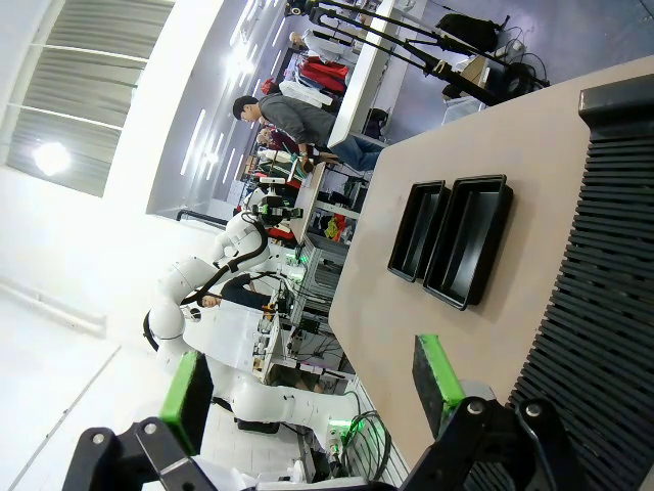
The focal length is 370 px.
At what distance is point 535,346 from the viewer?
0.330 meters

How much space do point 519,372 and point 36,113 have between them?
5790 mm

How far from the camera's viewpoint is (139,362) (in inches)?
161.12

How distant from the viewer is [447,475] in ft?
0.238

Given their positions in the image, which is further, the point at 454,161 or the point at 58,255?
the point at 58,255

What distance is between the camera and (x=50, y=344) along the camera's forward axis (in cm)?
349.7

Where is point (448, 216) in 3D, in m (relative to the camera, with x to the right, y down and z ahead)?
(0.193, -0.063, 0.578)

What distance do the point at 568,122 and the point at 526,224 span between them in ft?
0.475

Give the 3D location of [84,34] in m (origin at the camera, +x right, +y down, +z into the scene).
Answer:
(-3.355, -3.023, 3.598)

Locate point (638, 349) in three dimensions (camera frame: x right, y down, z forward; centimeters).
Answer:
(24.5, 7.4, 21.3)

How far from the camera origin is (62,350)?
3526mm

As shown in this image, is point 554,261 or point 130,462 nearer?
point 130,462

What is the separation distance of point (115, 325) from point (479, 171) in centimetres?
501.0

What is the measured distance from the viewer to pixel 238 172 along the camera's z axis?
711.7 cm

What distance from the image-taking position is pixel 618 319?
24.1 cm

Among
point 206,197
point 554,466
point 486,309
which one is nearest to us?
point 554,466

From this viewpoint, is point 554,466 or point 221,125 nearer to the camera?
point 554,466

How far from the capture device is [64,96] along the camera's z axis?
12.245 ft

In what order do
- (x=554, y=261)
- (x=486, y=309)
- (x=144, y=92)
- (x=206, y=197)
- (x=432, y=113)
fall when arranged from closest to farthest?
(x=554, y=261) < (x=486, y=309) < (x=432, y=113) < (x=144, y=92) < (x=206, y=197)

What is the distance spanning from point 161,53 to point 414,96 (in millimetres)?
3131

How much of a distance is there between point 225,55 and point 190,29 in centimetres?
106.2

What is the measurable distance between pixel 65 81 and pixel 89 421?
4.240 meters

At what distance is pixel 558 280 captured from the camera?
0.325 m
